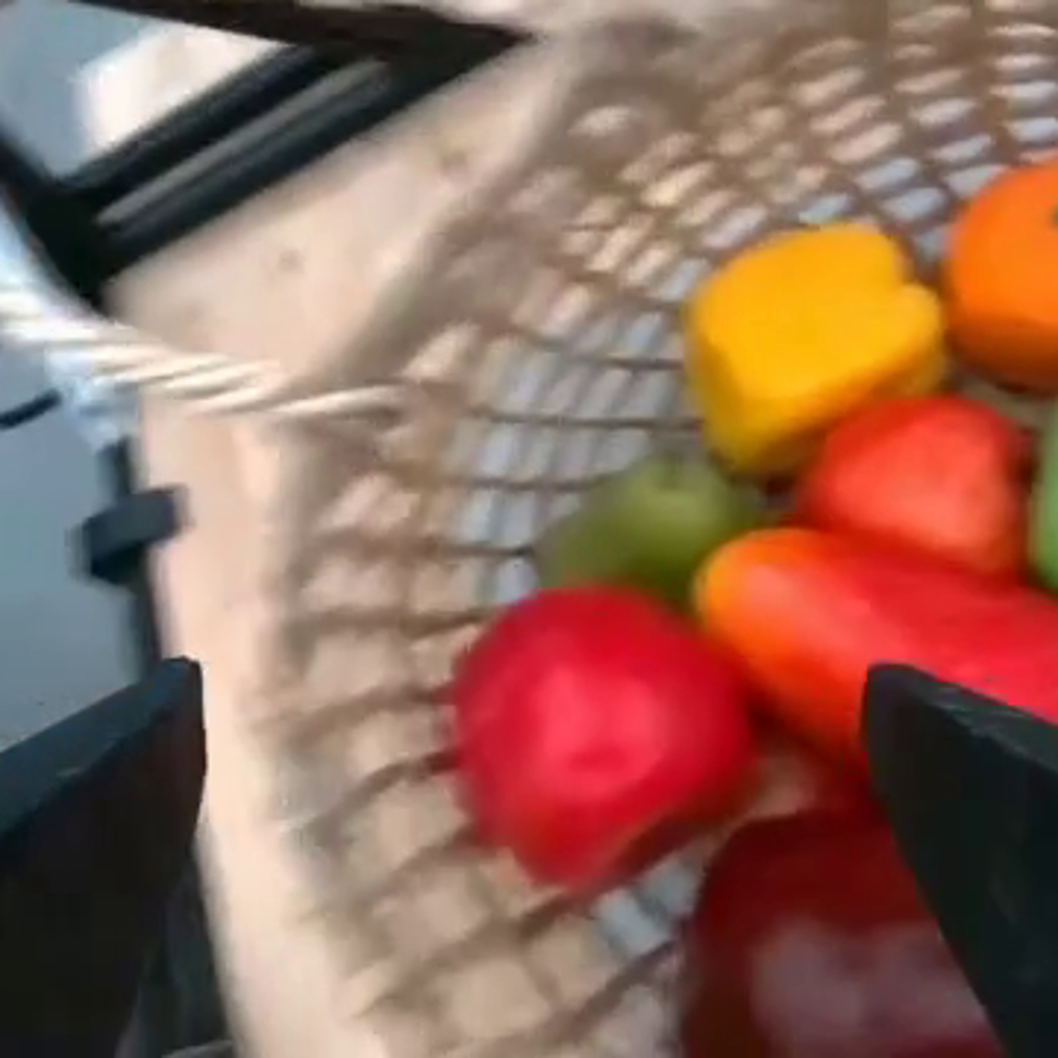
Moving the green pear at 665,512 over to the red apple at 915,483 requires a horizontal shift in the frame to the right.
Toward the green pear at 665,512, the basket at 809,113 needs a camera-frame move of 4.9 centimeters to the left, 12.3 centimeters down and 2.0 centimeters back.
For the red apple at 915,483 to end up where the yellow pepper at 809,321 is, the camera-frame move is 1.4 centimeters to the left, 5.3 centimeters up and 4.0 centimeters forward.
